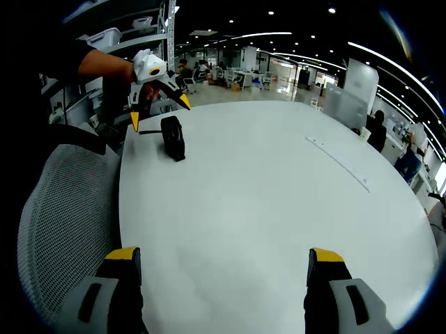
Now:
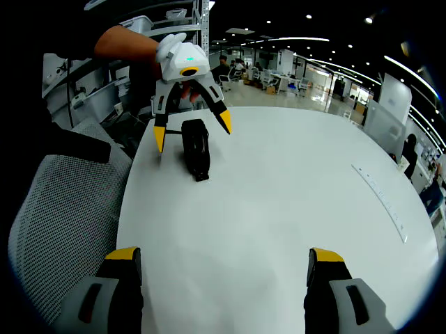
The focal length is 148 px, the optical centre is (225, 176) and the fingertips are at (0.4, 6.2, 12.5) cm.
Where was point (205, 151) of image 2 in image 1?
[181, 139]
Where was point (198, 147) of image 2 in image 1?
[175, 136]
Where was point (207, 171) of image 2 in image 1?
[183, 153]
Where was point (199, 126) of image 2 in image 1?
[174, 121]
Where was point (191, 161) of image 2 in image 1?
[170, 148]
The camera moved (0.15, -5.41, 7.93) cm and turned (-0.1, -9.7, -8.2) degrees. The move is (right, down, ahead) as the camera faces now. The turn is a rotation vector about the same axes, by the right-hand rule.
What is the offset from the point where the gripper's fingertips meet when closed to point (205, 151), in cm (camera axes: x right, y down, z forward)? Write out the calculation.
Same point in image 1: (181, 139)
Lens distortion: too large to triangulate
Depth by eye ≈ 26.3 cm
Right of the camera = (x - centre x) · depth / focal length = (205 - 225) · 26.3 / 148 = -3.6 cm
Down from the camera = (y - centre y) · depth / focal length = (151 - 176) · 26.3 / 148 = -4.4 cm
From the fingertips = (right, down, depth) - fingertips = (-3.6, -4.4, 26.3) - (0.4, 6.2, 12.5) = (-4.0, -10.6, 13.8) cm
Is that point where the fingertips would close? no
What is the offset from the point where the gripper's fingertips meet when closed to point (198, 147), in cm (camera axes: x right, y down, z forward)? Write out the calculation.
Same point in image 1: (175, 136)
Lens distortion: too large to triangulate
Depth by eye ≈ 25.8 cm
Right of the camera = (x - centre x) · depth / focal length = (198 - 225) · 25.8 / 148 = -4.7 cm
Down from the camera = (y - centre y) · depth / focal length = (147 - 176) · 25.8 / 148 = -5.1 cm
From the fingertips = (right, down, depth) - fingertips = (-4.7, -5.1, 25.8) - (0.4, 6.2, 12.5) = (-5.1, -11.3, 13.3) cm
Is that point where the fingertips would close? no
